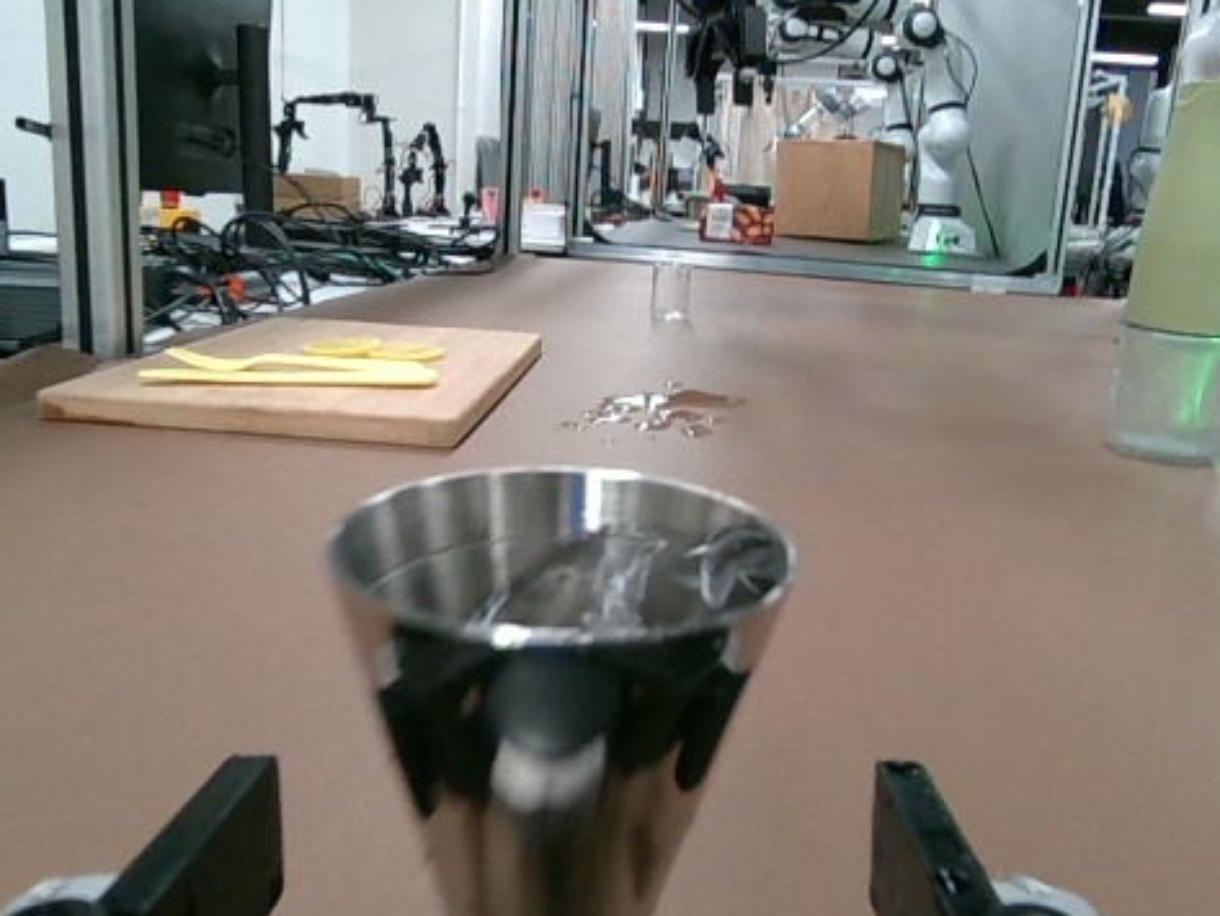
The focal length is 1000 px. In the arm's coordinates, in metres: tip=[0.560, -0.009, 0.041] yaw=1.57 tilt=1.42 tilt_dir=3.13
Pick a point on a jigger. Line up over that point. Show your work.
Jigger: at (586, 610)
Going straight down, the gripper lands at: (581, 778)
Error right in the image ≈ 0.000 m
Error up in the image ≈ -0.010 m, ignoring height (the point only appears above the landing spot because of the viewpoint)
Image right, in the arm's axes = (cos(yaw), sin(yaw)) = (cos(1.57), sin(1.57)) = (0.001, 1.000)
Image up, in the arm's axes = (-sin(yaw), cos(yaw)) = (-1.000, 0.001)
Move = error right × image right + error up × image up = 0.000 × (0.001, 1.000) + (-0.010) × (-1.000, 0.001) = (0.010, 0.000) m
New position = tip + move = (0.560, -0.009) + (0.010, 0.000) = (0.570, -0.009) m
Length of the move = √(0.010² + 0.000²) = 0.010 m
Lined up to begin with (within 0.02 m)? 0.010 < 0.02, so yes
